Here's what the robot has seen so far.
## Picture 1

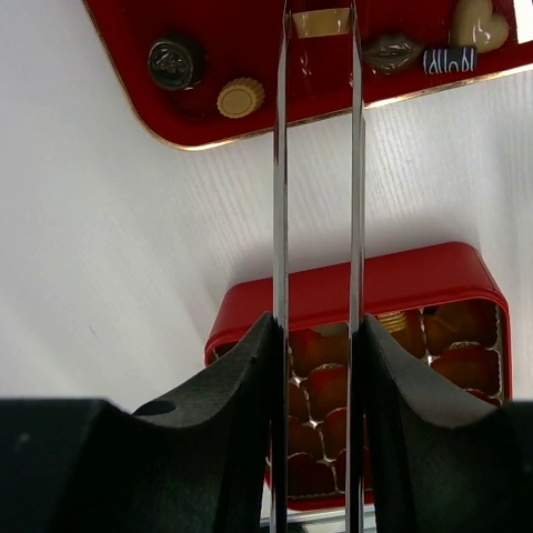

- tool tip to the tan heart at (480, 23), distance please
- About 16.6 centimetres.
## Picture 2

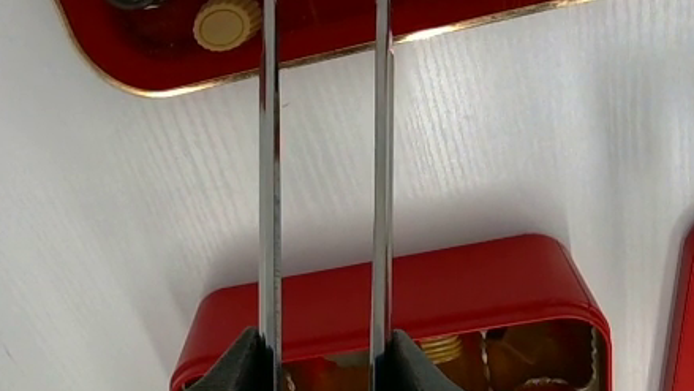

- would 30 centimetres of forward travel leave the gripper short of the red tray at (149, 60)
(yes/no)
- No.
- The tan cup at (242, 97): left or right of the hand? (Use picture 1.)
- Left.
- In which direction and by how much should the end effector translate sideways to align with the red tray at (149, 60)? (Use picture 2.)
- Left by 6.8 centimetres.
